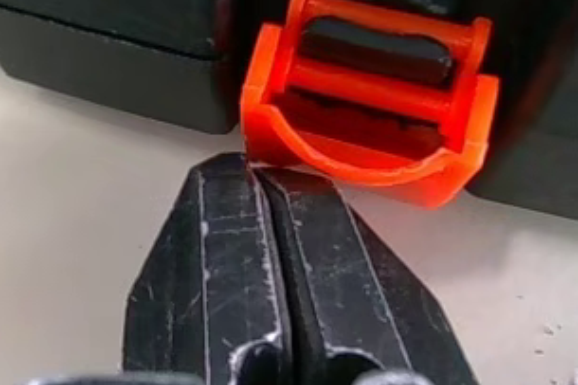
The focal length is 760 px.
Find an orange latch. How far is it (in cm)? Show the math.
Location: (366, 95)
Opposite edges: (248, 66), (492, 120)
Span in pixels = sqrt((492 - 248)^2 + (120 - 66)^2) = 250 px
Real span ≈ 2.9 cm
Depth = focal length * real span / span in pixels = 760 * 2.9 / 250 = 8.8 cm
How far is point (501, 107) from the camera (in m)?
0.09
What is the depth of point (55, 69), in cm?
11.3
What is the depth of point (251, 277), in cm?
6.7
